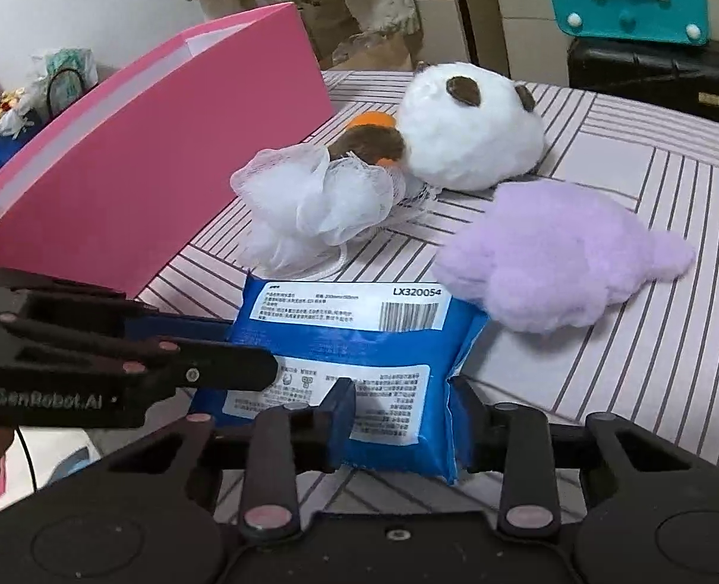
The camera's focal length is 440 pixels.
Q: Find the depth of the open pink box near (154, 157). Round it. Reply in plain English.
A: The estimated depth of the open pink box near (154, 157) from the camera is 26 cm.
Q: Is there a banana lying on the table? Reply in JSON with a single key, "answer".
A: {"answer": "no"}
Q: please estimate depth for the striped bed near (671, 341)
Round it. Reply in plain English.
A: The range from the camera to the striped bed near (671, 341) is 15 cm.
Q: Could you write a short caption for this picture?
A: A robotic gripper reaches for a packet on a striped tabletop scattered with soft toys and a mesh puff.
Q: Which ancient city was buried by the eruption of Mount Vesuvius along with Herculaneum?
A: Pompeii was buried by the eruption in AD 79.
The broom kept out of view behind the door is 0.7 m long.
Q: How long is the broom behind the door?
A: 0.7 m
Q: Does the camera see the point at (615, 158) from a shorter distance than the point near (653, 74)? (Y/N)
A: Y.
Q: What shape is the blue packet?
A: It is roughly rectangular, with a soft, slightly puffed form.
